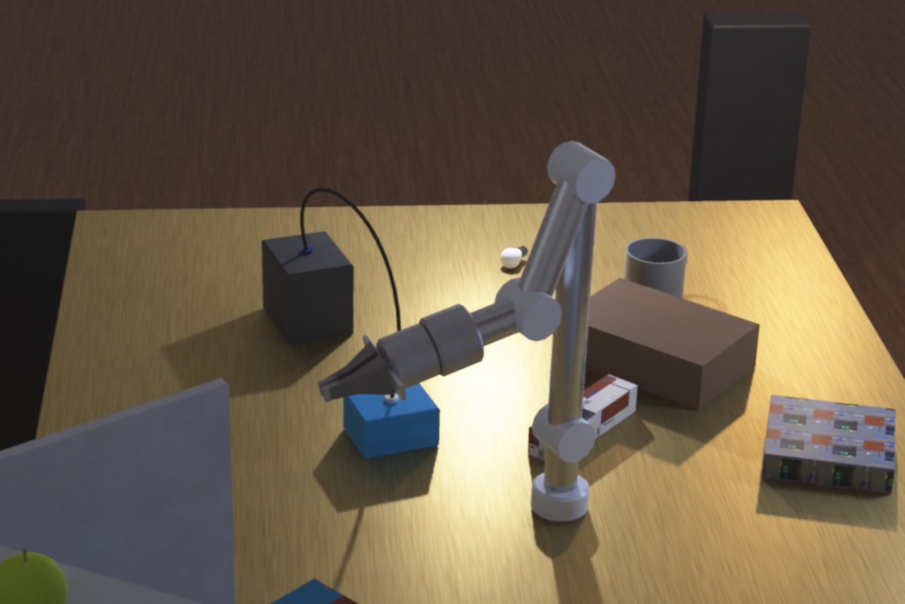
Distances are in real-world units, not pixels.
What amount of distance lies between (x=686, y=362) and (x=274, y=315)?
0.601 m

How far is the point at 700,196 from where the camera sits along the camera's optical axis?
446.1 centimetres

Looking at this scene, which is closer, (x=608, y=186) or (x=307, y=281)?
(x=608, y=186)

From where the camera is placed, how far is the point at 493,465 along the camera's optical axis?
8.411 ft

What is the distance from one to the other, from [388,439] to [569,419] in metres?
0.279

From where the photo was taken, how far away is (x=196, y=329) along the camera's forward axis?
2.870 m

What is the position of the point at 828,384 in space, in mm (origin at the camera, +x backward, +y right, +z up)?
(-2773, 515, -113)

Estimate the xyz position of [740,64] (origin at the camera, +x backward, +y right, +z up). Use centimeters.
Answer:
(-432.8, 61.7, 50.8)

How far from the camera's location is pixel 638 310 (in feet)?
9.215

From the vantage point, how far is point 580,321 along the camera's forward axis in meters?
2.342

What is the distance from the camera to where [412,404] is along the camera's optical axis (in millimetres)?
2582

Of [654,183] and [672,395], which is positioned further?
[654,183]

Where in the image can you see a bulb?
(513, 256)

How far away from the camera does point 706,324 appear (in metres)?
2.774

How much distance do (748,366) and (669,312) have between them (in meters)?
0.130

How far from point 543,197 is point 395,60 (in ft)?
3.629

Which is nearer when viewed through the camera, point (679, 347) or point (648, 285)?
point (679, 347)

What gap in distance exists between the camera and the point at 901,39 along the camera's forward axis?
6.570 m
